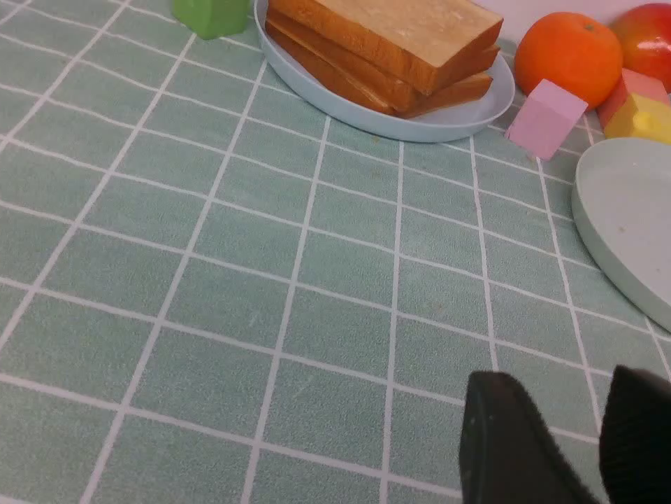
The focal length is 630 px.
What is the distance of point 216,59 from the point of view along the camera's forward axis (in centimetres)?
39.6

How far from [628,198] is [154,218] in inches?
11.82

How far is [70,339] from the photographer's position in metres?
0.235

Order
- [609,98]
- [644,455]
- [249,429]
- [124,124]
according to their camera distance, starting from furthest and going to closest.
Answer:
[609,98] > [124,124] > [249,429] > [644,455]

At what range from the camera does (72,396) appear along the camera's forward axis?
0.723 feet

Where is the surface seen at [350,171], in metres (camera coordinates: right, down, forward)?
(0.008, -0.045, 0.358)

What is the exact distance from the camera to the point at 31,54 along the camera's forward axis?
1.151 ft

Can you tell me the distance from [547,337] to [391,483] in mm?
121

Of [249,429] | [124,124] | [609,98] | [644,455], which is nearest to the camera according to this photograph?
[644,455]

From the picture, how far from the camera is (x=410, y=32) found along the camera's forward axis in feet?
1.223

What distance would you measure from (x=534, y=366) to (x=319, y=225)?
12.3 centimetres

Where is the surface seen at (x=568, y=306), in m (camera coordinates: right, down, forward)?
(0.122, 0.028, 0.334)

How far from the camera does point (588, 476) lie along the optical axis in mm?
262

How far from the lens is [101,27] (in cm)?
38.8

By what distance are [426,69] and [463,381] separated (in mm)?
180

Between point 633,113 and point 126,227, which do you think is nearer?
point 126,227

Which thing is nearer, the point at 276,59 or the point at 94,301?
the point at 94,301

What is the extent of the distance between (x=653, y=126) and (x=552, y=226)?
4.71 inches

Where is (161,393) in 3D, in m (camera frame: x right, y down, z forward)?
(-0.064, 0.053, 0.232)

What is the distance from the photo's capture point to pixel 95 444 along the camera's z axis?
0.210m

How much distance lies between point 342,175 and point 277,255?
7.8 cm

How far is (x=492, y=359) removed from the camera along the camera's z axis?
291 mm

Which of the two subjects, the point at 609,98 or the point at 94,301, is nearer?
the point at 94,301
